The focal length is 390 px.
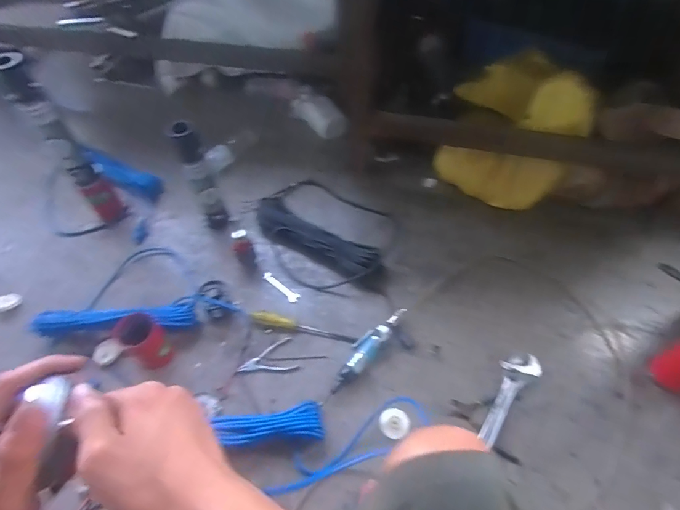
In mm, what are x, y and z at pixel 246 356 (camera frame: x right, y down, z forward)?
(-211, 228, 871)

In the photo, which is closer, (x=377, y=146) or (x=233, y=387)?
(x=233, y=387)

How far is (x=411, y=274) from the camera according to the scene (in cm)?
96.8

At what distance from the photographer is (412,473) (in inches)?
11.75

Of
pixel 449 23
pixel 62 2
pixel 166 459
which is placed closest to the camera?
pixel 166 459

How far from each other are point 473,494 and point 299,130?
1233mm

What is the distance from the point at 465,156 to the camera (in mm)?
1109

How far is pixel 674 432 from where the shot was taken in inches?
30.16

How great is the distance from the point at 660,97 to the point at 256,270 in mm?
1228

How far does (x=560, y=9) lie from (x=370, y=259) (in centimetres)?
93.6

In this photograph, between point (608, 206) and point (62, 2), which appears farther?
point (62, 2)

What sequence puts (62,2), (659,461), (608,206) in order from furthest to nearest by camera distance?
(62,2) → (608,206) → (659,461)

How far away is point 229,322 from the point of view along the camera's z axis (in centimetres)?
92.0

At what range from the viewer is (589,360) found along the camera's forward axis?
2.857 feet

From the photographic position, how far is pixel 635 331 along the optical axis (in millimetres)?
909

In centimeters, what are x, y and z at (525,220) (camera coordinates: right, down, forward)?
(50.8, -9.6, 106.5)

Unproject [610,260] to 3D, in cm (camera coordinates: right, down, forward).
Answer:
(71.0, 1.4, 101.9)

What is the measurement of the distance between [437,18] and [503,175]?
0.73 meters

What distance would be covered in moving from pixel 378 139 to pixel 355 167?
11.2 cm

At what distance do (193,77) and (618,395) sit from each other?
1712mm

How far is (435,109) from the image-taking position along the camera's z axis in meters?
1.27

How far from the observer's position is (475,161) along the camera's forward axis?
1098 millimetres

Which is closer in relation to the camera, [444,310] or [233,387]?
[233,387]
